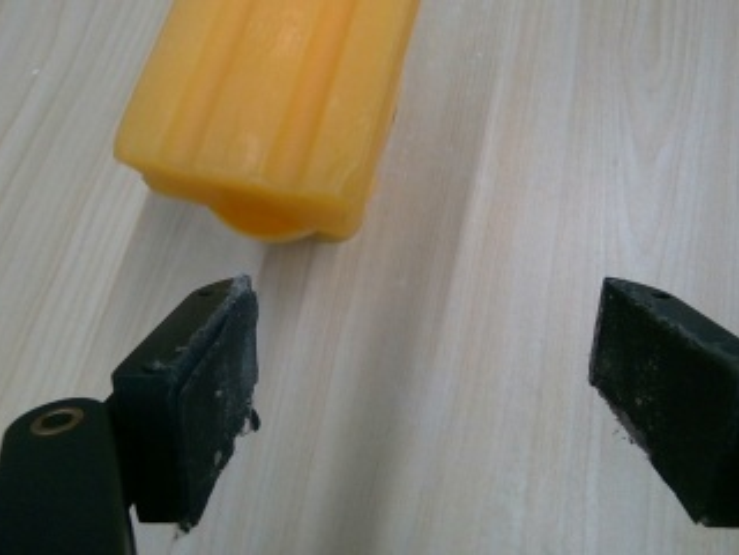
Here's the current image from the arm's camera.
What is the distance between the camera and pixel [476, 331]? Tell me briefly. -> 207 millimetres.
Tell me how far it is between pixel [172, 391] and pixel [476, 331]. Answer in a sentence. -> That's roughly 157 millimetres.
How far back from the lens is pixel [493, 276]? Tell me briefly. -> Maybe 213 millimetres.
